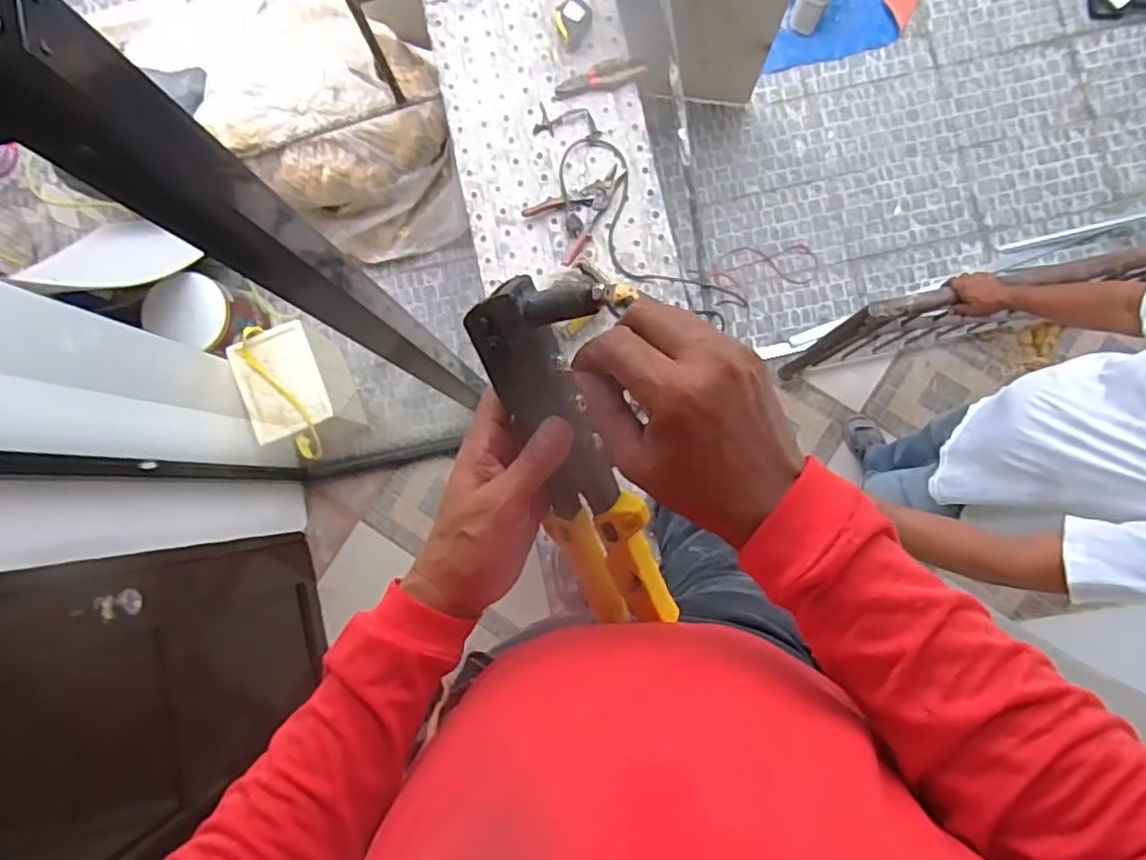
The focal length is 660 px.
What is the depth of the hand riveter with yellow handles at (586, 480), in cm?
39.2
